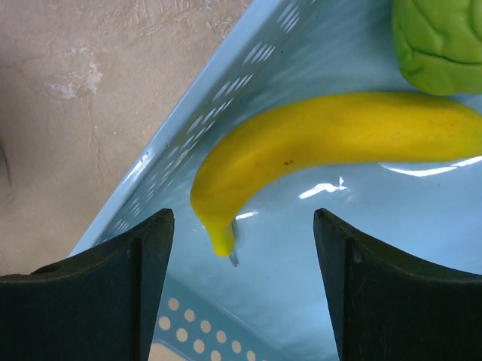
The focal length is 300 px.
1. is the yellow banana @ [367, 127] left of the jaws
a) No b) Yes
a)
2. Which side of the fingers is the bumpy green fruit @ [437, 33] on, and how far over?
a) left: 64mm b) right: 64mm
b)
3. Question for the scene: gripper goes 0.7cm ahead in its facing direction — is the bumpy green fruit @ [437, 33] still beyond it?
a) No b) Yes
b)
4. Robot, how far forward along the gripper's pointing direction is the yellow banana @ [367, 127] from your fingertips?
15mm
